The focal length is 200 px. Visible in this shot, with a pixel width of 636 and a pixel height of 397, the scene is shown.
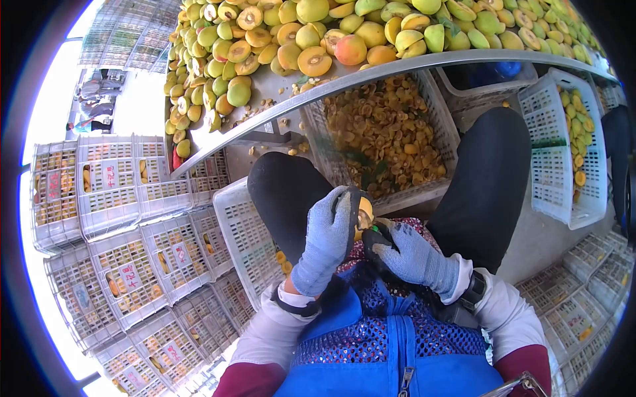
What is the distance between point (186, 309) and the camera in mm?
644

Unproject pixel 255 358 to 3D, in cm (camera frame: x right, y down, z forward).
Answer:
(-11.1, 22.7, 21.3)

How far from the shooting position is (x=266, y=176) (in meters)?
0.386

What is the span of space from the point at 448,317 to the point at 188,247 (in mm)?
958

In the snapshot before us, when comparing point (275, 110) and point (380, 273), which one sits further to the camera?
point (275, 110)

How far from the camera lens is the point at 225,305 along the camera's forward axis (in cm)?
86.2

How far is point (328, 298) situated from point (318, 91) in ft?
1.163

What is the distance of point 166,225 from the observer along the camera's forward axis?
2.122ft

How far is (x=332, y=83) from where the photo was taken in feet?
0.989

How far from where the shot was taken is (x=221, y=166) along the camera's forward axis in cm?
95.8

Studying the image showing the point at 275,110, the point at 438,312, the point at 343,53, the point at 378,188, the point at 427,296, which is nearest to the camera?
the point at 438,312

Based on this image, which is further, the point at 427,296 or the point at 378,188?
the point at 378,188

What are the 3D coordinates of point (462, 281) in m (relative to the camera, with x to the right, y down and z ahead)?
(0.173, 0.106, 0.215)

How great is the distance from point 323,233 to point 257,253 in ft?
2.304

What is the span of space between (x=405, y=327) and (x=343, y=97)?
2.179 feet

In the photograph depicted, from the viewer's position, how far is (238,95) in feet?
1.233

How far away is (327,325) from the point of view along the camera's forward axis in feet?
0.839

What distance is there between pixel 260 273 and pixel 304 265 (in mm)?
662

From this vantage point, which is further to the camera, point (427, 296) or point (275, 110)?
point (275, 110)

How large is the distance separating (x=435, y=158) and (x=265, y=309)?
0.636 metres

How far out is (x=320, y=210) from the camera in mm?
256

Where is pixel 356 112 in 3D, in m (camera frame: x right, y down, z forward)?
(0.082, -0.298, 0.632)

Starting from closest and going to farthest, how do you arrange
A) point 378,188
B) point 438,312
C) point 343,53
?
point 438,312, point 343,53, point 378,188
